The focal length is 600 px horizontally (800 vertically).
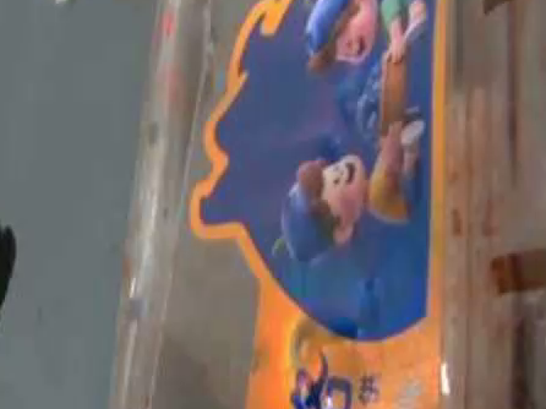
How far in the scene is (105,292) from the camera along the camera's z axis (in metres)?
0.184

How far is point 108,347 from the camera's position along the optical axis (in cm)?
17.8

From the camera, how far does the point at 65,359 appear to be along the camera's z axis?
18.8cm

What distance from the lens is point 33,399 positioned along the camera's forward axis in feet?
0.631

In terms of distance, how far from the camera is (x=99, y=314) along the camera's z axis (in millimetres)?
184

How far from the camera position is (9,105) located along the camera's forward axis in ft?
0.797
